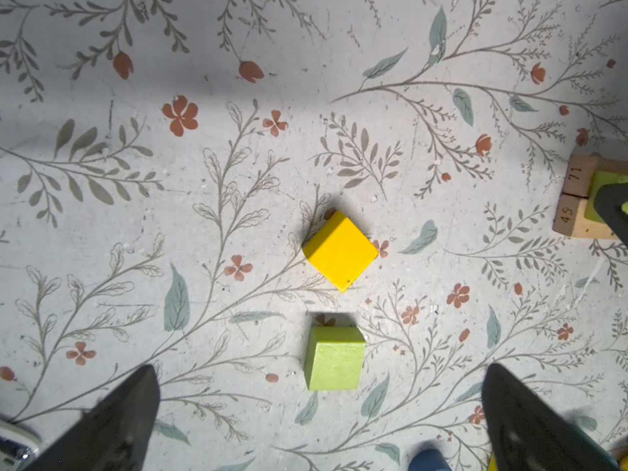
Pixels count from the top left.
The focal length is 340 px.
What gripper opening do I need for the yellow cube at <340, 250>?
3.3 cm.
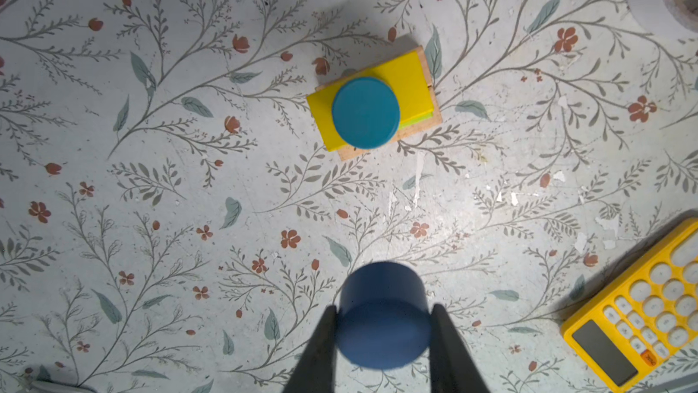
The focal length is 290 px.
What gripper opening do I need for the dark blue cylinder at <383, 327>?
2.7 cm.
